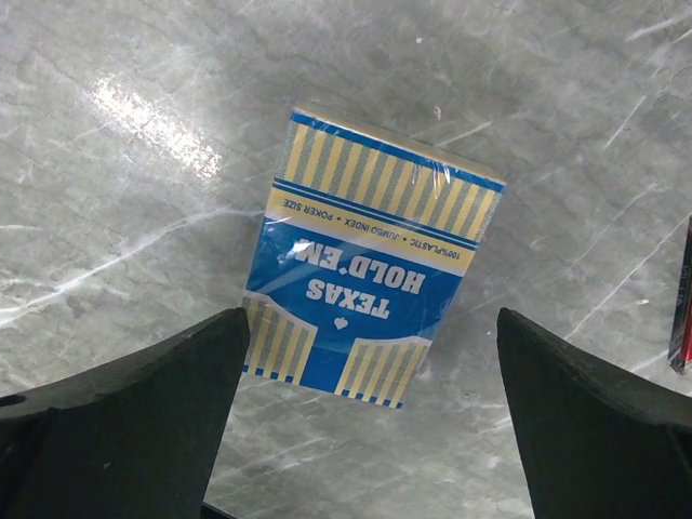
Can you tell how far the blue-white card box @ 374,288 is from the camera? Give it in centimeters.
Seen from the camera, the blue-white card box @ 374,288 lies at a depth of 15.0 cm.
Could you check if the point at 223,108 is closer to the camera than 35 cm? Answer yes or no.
yes
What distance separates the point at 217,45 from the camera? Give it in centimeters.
The point at 217,45 is at a depth of 14.0 cm.
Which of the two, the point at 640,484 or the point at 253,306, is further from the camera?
From the camera's viewpoint, the farther of the point at 640,484 and the point at 253,306 is the point at 253,306.
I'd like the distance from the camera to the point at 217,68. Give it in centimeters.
The point at 217,68 lies at roughly 14.2 cm from the camera.
